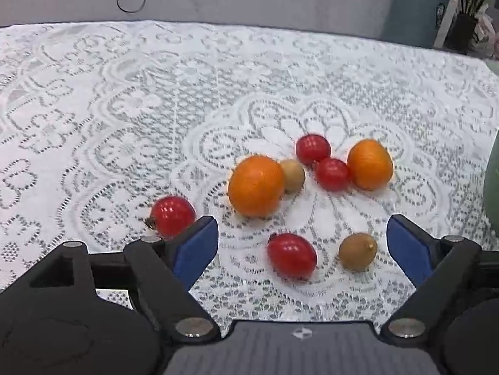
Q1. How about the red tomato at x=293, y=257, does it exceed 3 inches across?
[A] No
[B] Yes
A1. A

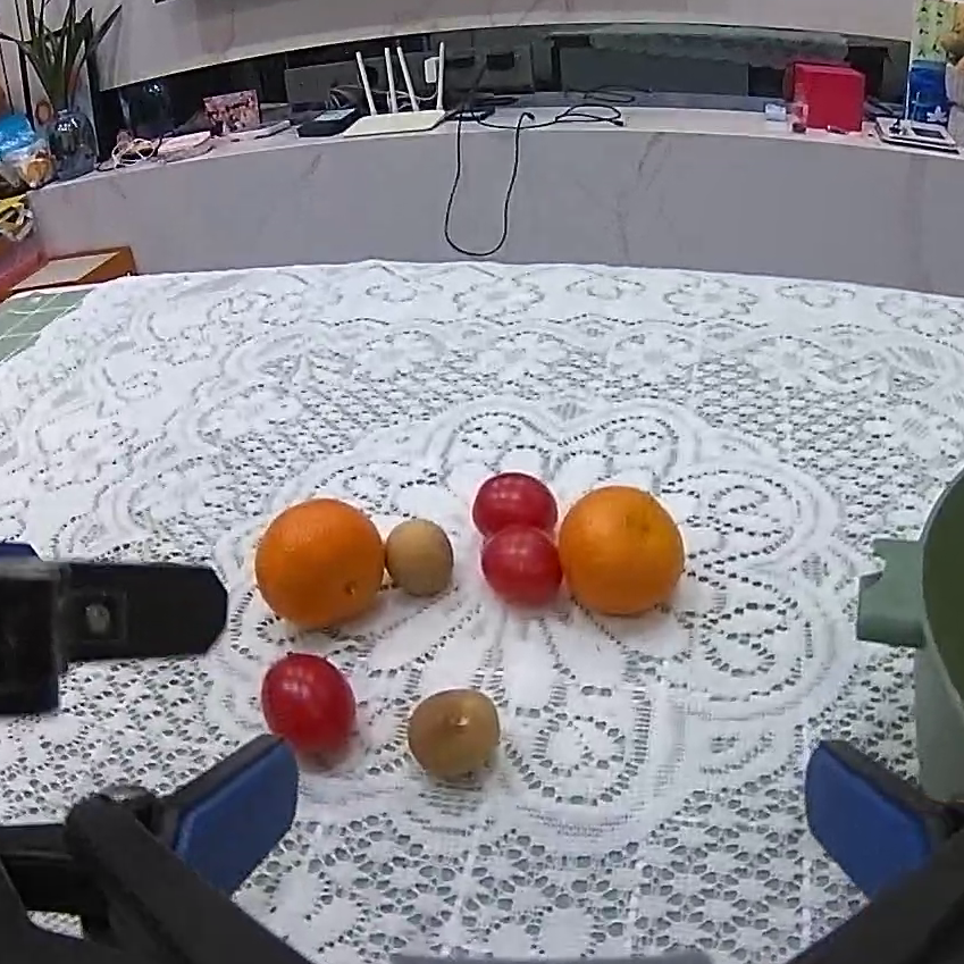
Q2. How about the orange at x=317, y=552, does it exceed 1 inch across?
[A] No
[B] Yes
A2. B

